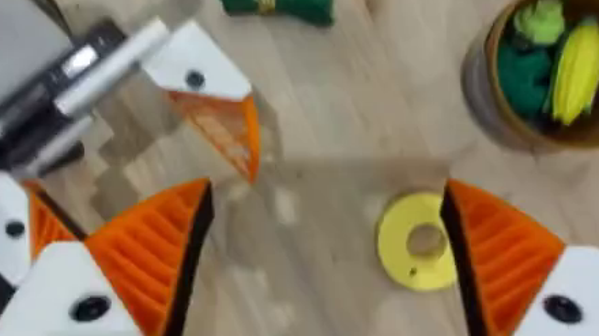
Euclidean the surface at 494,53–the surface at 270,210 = 23.2 cm
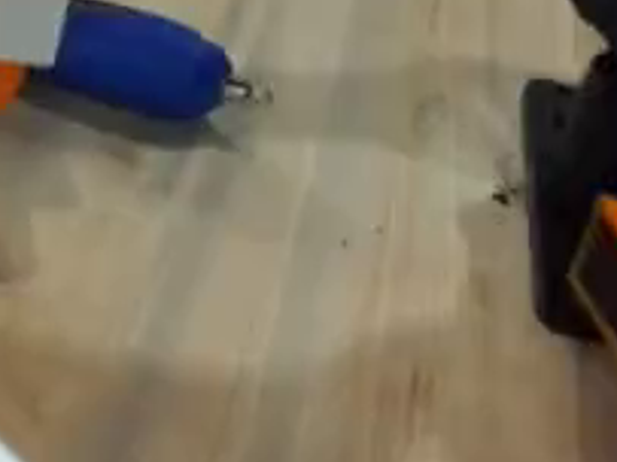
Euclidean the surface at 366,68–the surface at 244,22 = 7.2 cm
